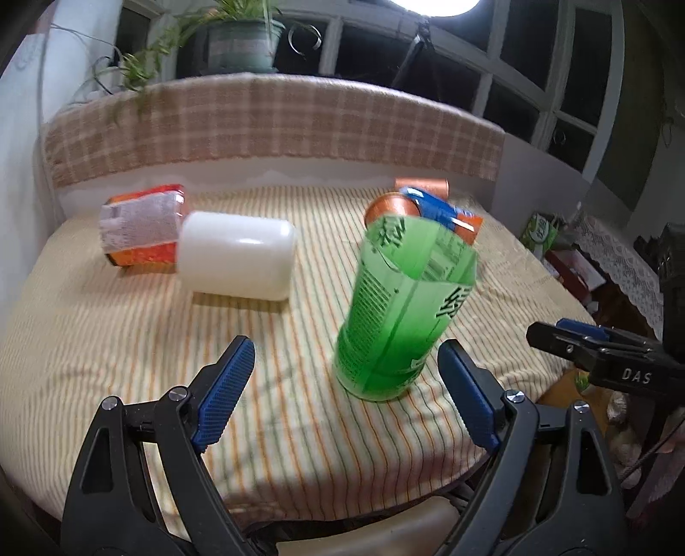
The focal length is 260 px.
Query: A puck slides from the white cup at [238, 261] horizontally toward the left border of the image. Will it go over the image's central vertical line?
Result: no
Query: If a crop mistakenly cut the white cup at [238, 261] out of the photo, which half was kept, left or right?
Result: right
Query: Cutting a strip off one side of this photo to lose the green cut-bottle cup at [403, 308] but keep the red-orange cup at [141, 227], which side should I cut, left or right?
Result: right
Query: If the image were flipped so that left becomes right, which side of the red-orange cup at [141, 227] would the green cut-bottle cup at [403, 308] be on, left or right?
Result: left
